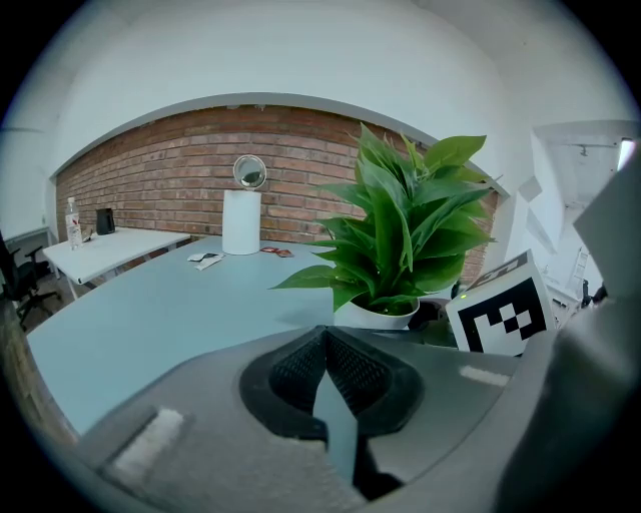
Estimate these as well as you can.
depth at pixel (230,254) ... 47.2cm
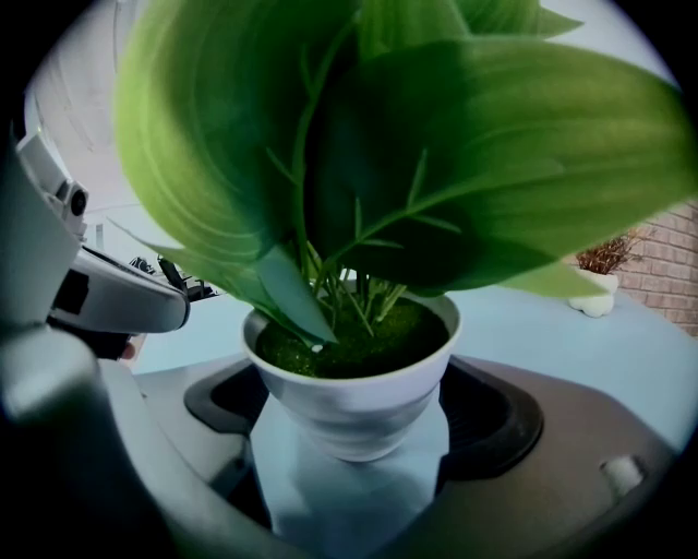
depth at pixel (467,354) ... 15.1cm
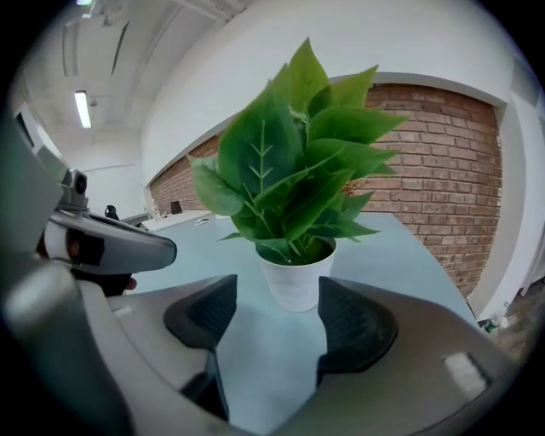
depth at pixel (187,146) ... 101.1cm
